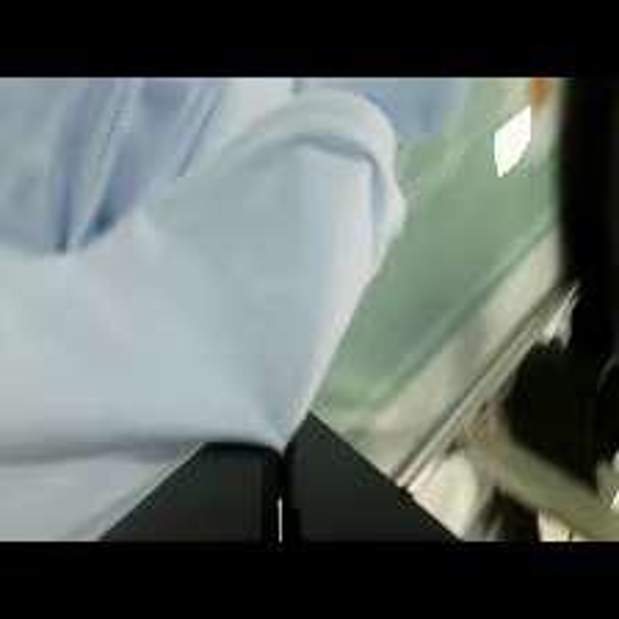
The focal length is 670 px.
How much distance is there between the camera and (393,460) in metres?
0.499

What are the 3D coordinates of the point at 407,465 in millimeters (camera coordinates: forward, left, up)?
(511, -92, -112)

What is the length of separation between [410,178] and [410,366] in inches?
5.44

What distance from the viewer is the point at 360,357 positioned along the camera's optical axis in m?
0.459

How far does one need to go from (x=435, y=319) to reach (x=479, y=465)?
149mm

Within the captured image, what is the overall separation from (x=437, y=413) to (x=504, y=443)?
8.7 centimetres

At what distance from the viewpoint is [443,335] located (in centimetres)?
52.2

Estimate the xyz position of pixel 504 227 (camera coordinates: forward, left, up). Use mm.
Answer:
(562, -183, 78)

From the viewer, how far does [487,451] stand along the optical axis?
57.0 centimetres

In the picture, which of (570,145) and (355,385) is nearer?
(355,385)

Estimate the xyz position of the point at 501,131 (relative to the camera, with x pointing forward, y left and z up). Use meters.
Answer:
(0.538, -0.173, 0.154)

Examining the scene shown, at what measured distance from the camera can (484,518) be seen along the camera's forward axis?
23.51 inches

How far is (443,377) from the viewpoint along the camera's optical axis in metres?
0.529

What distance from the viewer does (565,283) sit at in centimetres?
65.2

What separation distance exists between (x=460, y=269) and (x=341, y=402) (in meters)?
0.157

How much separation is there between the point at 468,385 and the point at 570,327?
0.602ft

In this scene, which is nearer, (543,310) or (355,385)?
(355,385)

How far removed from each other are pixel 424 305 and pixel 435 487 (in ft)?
0.498

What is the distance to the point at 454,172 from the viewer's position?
1.647 ft

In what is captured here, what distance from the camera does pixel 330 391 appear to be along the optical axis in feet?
1.455
